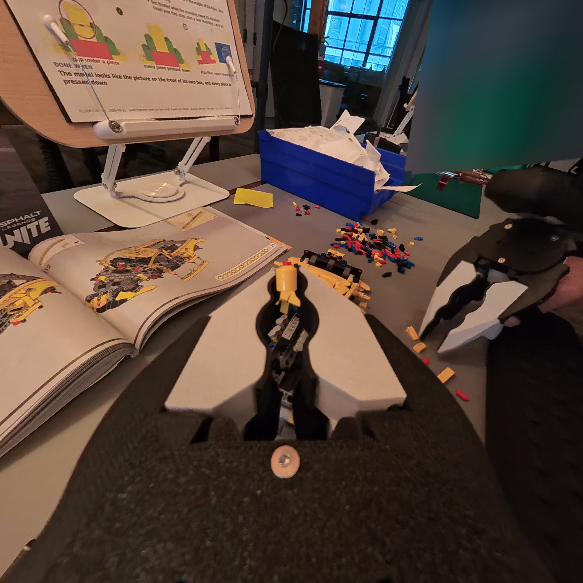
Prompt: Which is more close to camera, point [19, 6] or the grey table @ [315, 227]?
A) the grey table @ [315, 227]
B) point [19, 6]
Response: B) point [19, 6]

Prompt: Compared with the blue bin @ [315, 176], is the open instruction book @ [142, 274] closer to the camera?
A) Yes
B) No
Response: A) Yes

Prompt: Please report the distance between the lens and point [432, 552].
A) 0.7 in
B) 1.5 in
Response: B) 1.5 in

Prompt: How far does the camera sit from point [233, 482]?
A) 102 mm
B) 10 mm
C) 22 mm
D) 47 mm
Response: D) 47 mm

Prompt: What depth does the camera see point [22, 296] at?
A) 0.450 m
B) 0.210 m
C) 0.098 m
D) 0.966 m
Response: B) 0.210 m

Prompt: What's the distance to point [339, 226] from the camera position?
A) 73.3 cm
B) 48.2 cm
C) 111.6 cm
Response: B) 48.2 cm

